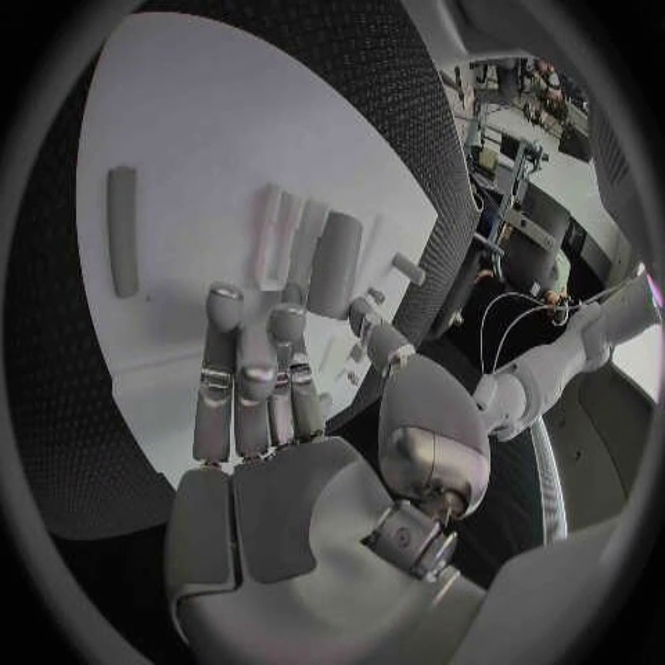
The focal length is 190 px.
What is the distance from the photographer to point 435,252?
334 millimetres

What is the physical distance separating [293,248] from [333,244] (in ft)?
0.102

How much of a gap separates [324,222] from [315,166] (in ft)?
0.118

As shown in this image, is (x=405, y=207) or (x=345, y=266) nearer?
(x=345, y=266)

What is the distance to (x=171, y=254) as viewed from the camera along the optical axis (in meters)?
0.078

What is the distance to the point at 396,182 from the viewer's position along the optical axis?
0.524ft

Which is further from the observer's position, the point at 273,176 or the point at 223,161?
the point at 273,176

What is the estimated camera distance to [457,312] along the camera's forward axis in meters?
1.323

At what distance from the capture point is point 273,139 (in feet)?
0.272

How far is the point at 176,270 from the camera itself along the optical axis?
0.085 m

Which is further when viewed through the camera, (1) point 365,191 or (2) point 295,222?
(1) point 365,191

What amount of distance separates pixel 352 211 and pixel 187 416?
212 mm

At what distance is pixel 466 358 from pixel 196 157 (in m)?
2.866

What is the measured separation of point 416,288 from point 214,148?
375 millimetres

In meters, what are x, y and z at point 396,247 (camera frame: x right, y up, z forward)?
(0.087, 0.084, 0.215)

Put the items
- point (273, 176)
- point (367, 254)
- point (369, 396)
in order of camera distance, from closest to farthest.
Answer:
1. point (273, 176)
2. point (367, 254)
3. point (369, 396)

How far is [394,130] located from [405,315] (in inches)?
11.99

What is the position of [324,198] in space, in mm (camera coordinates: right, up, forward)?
(-2, 79, 125)

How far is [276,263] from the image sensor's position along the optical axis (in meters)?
0.124

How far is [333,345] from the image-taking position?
23.4 cm

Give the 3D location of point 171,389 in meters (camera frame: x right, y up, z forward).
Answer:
(-0.125, -0.038, 0.114)

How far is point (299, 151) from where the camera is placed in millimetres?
96

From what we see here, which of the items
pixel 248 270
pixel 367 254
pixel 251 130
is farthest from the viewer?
pixel 367 254
